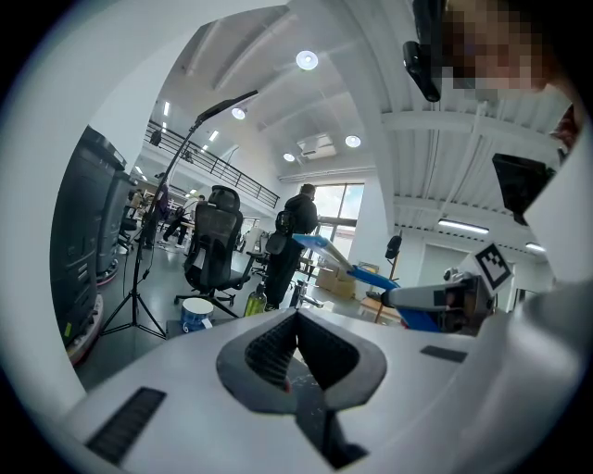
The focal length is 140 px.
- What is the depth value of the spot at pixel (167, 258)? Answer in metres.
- I'd estimate 2.11 m.
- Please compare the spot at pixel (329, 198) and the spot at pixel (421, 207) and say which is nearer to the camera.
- The spot at pixel (421, 207) is nearer the lens.
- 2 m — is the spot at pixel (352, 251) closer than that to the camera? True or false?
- false
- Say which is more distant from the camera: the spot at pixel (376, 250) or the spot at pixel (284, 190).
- The spot at pixel (284, 190) is further.
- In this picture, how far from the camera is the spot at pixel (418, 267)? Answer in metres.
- About 3.40 m from the camera.
